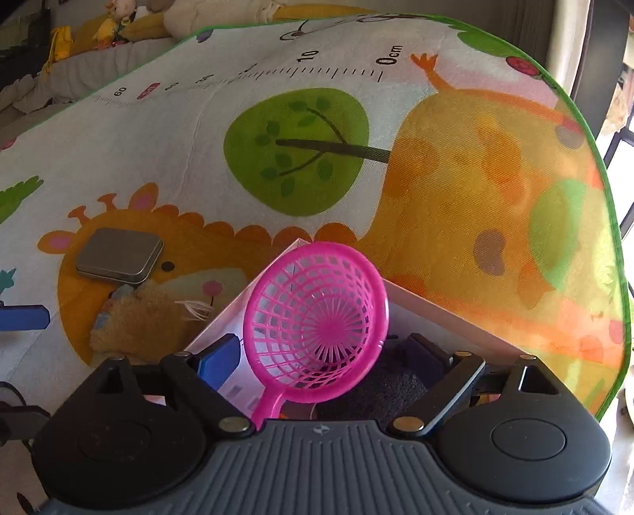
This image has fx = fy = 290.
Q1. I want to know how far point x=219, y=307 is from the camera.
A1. roughly 9.3 inches

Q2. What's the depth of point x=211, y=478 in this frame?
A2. roughly 1.5 inches

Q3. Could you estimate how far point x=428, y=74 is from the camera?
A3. roughly 9.4 inches

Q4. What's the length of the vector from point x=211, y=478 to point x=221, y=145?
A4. roughly 13.1 inches

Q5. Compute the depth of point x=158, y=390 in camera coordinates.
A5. roughly 3.1 inches

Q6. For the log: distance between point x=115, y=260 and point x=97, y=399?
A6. roughly 8.8 inches

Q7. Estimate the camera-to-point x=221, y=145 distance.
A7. roughly 12.0 inches

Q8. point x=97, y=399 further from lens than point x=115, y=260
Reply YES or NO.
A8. NO

